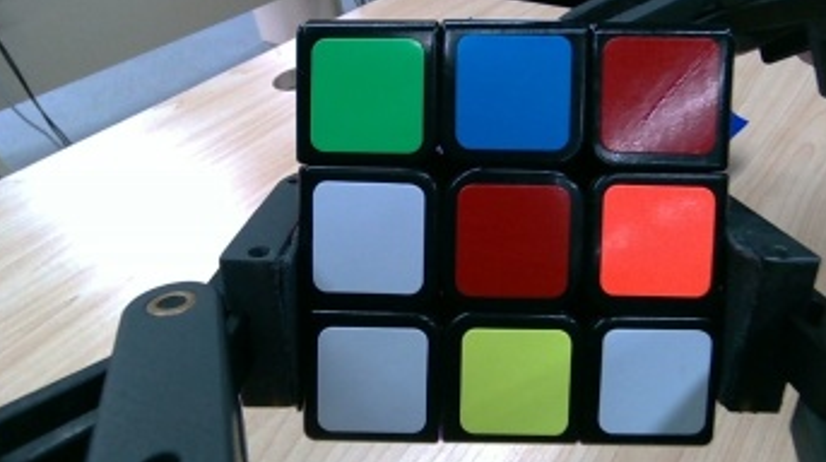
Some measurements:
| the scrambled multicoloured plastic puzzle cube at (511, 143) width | 0.061 m |
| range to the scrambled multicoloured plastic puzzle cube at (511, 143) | 0.075 m |
